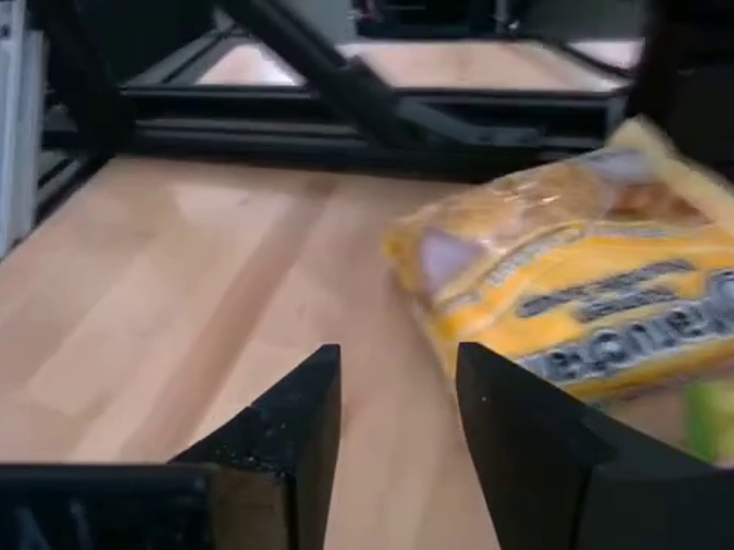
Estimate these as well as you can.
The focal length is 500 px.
Q: What's the distance from my viewpoint to the spot at (598, 185) (inches)?
A: 8.3 inches.
Q: What's the distance from my viewpoint to the spot at (42, 352) (inches)?
A: 9.1 inches.
Q: What's the distance from my viewpoint to the spot at (86, 291) (inches)?
A: 10.1 inches.
Q: What's the distance from my viewpoint to the spot at (639, 112) (inches)?
A: 9.3 inches.
Q: What's the distance from my viewpoint to the spot at (220, 141) (inches)?
A: 12.5 inches.
Q: What's the distance from my viewpoint to the spot at (673, 466) (inches)?
A: 2.2 inches.
Q: Tell me the distance from the camera to the spot at (282, 80). Answer in inches.
A: 14.2 inches.
Q: The spot at (598, 185) is how far from the spot at (86, 291) (inches)?
A: 10.1 inches.
